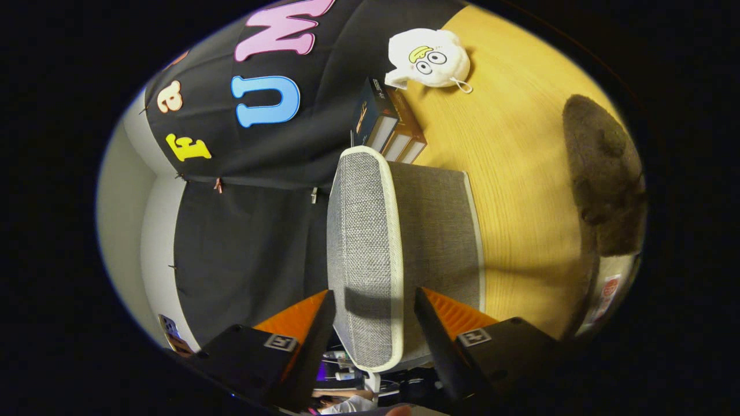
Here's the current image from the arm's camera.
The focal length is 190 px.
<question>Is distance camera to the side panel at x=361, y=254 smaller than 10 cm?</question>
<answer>nope</answer>
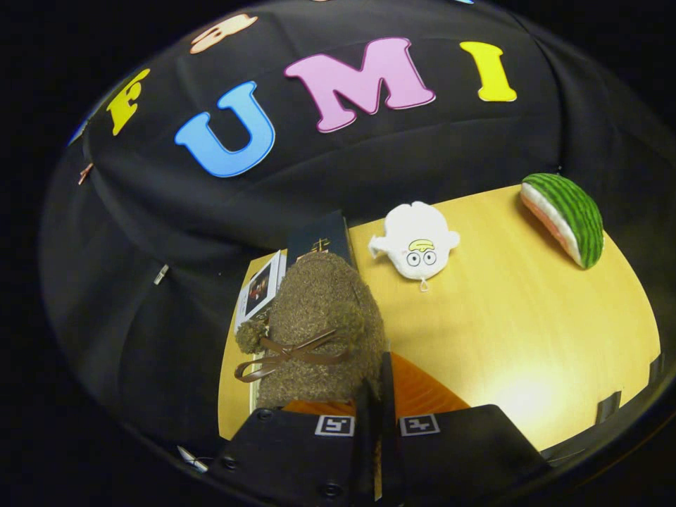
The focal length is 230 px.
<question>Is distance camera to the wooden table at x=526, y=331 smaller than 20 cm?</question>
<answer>nope</answer>
